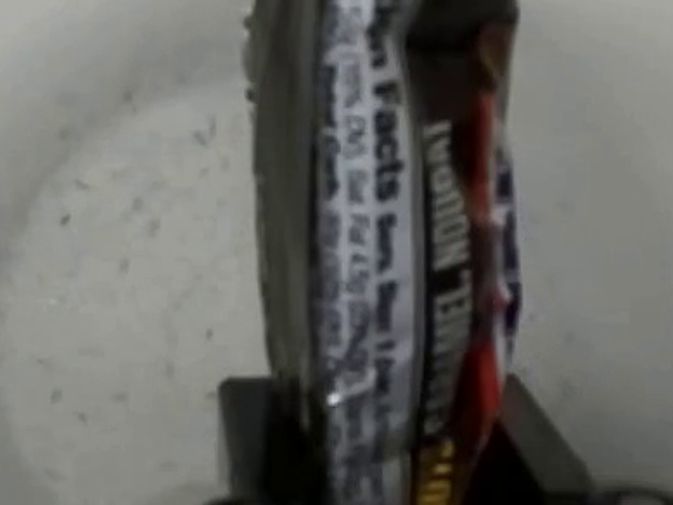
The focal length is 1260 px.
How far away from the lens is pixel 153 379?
0.241 m

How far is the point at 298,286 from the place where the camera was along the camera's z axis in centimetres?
13.8

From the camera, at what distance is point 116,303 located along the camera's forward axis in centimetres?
23.7

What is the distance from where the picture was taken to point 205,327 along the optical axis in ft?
0.793

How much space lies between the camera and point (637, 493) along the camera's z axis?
0.132m

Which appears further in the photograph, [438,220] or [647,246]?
[647,246]

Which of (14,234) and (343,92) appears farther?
(14,234)

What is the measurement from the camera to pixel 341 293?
134 millimetres

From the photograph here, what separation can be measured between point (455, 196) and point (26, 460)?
0.443 feet

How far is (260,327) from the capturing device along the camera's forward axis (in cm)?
24.4

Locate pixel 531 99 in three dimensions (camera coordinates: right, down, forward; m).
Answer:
(0.035, -0.028, 0.240)

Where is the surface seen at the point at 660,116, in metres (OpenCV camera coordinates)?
(0.053, -0.022, 0.222)

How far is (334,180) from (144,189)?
0.110 metres

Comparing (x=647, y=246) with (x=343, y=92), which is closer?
(x=343, y=92)

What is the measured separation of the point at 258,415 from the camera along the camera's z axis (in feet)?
0.492

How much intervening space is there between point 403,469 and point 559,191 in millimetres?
118

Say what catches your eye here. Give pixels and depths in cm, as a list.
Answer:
- bar (384, 237): 13.3 cm

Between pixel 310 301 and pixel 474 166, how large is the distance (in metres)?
0.022
